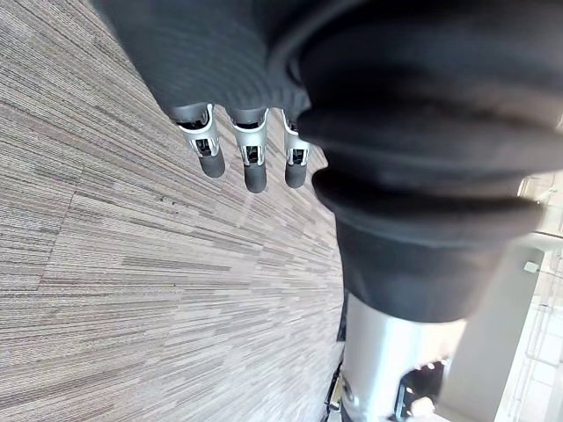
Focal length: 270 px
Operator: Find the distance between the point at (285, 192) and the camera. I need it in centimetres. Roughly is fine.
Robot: 144 centimeters
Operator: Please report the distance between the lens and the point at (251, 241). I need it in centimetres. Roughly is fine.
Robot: 128 centimeters
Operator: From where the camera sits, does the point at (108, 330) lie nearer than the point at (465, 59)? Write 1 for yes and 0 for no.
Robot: 0
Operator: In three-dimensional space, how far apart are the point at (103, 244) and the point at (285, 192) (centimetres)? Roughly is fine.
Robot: 92 centimeters
